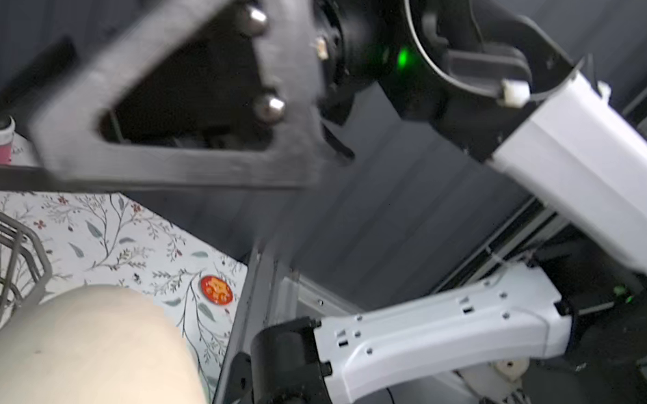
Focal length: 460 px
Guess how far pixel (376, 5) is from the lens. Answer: 243 millimeters
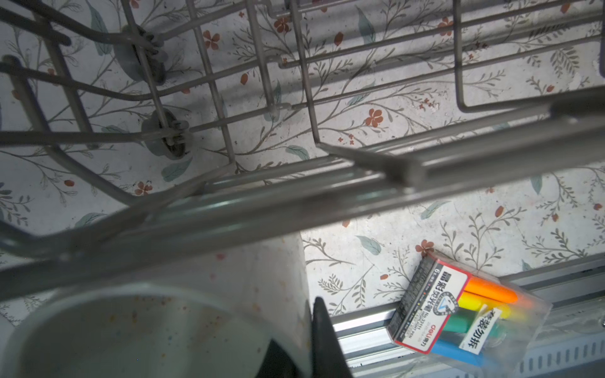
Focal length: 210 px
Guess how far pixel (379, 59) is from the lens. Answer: 177 millimeters
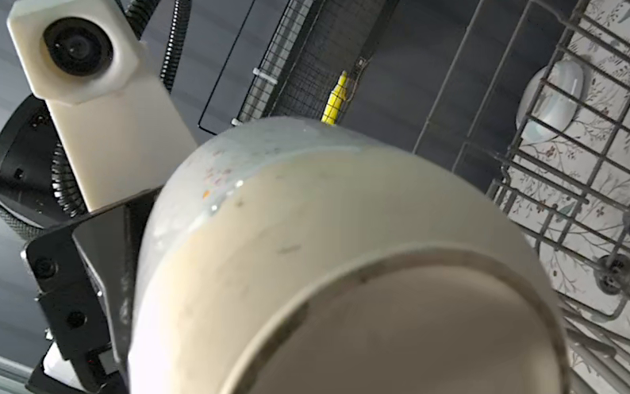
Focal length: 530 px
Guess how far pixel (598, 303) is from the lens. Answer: 488 millimeters
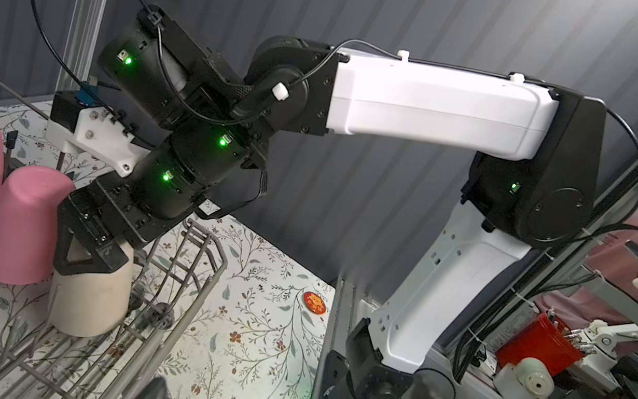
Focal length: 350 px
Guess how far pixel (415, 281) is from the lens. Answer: 411 millimeters
